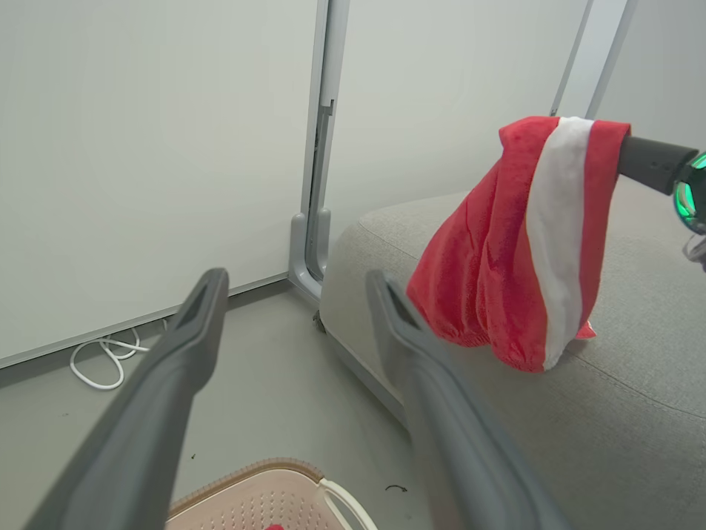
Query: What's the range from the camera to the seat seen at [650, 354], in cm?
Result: 38.9 cm
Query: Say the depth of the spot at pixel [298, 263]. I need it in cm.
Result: 94.7 cm
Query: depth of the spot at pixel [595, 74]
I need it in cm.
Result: 131.2 cm
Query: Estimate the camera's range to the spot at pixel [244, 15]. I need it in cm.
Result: 58.8 cm
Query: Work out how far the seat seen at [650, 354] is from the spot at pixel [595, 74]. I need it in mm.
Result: 1312 mm
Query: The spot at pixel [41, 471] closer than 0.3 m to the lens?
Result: No
